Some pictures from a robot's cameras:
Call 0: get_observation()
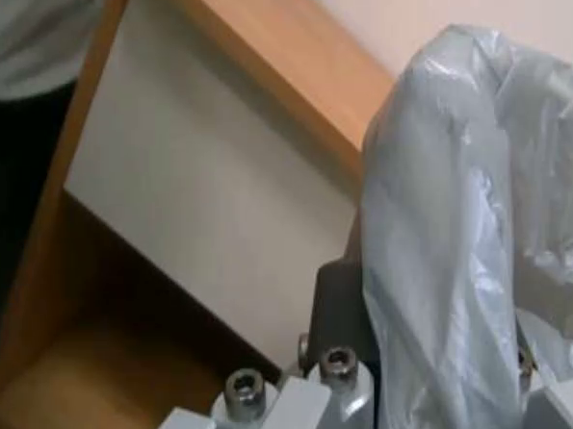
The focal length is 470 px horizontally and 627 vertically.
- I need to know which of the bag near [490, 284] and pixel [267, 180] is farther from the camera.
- Between the bag near [490, 284] and pixel [267, 180], the one lying at greater depth is pixel [267, 180].
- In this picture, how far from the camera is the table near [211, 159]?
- The camera depth at the table near [211, 159] is 14.0 inches.
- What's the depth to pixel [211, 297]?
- Pixel [211, 297] sits 15.3 inches from the camera.
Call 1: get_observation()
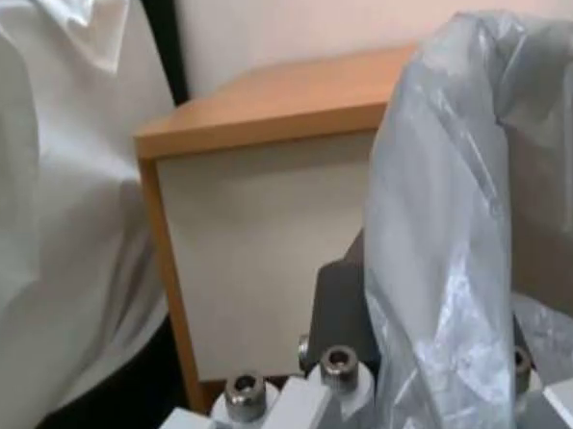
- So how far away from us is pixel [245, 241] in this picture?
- The estimated depth of pixel [245, 241] from the camera is 14.3 inches.
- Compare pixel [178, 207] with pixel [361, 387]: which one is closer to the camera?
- Pixel [178, 207] and pixel [361, 387] differ in depth, and the closer of them is pixel [361, 387].
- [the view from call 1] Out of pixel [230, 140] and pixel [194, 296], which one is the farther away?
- Of pixel [230, 140] and pixel [194, 296], the one with the larger depth is pixel [194, 296].
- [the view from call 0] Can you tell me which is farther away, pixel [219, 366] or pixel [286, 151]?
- In terms of distance to the camera, between pixel [219, 366] and pixel [286, 151] the larger belongs to pixel [219, 366].
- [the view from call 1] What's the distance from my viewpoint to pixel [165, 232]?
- The camera sees pixel [165, 232] at a depth of 14.8 inches.
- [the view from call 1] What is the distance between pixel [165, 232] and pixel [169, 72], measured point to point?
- Measured point to point, pixel [165, 232] and pixel [169, 72] are 13.2 inches apart.
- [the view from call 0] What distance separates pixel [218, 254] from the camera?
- The distance between the lens and pixel [218, 254] is 14.8 inches.
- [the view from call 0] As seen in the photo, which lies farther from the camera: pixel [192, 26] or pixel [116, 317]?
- Of the pair pixel [192, 26] and pixel [116, 317], the one farther out is pixel [116, 317].
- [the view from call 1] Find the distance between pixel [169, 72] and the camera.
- The distance between the lens and pixel [169, 72] is 26.3 inches.
